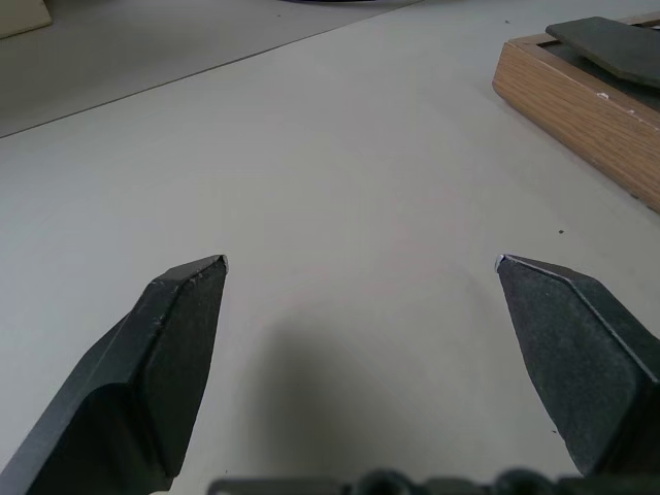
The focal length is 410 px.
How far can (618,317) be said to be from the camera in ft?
0.219

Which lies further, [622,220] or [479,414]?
[622,220]

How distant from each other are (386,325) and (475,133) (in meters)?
0.103

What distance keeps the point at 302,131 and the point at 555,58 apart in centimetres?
10.9

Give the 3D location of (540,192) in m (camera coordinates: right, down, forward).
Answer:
(0.077, -0.021, 0.148)

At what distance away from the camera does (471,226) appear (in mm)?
137

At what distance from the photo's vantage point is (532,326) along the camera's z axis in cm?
8.8

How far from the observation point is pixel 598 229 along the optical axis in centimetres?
13.5

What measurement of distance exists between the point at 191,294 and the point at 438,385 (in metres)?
0.064

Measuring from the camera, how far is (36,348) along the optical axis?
10.8 centimetres

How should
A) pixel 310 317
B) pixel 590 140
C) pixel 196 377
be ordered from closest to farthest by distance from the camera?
pixel 196 377, pixel 310 317, pixel 590 140

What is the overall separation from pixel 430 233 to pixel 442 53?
0.133 metres

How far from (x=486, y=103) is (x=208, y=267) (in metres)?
0.157

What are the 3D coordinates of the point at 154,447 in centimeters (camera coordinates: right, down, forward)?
(-2.9, 3.2, 6.5)

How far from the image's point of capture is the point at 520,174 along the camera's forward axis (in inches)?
6.10

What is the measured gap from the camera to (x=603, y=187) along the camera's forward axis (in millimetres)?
150

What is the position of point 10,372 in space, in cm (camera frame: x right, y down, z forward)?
(-8.3, 3.2, 10.4)

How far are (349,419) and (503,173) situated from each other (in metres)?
0.109

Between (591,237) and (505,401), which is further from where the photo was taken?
(591,237)

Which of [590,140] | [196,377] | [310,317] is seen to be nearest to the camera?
[196,377]

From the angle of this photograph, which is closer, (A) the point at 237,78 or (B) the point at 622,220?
(B) the point at 622,220

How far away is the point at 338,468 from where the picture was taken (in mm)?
92

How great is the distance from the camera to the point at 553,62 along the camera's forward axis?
0.539 ft
